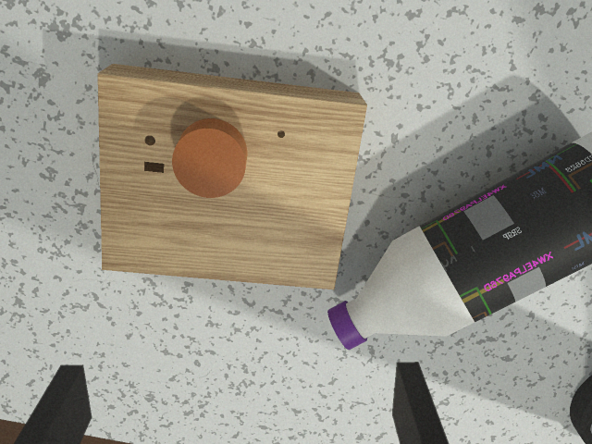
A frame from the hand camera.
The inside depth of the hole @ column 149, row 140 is 0.7cm.
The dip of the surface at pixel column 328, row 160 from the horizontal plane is 0°.
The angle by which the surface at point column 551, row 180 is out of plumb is 23°.
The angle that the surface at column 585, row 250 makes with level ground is 11°.
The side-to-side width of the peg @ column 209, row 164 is 4.0cm.
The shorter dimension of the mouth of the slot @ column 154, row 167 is 0.6cm.
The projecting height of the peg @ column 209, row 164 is 2.1cm.
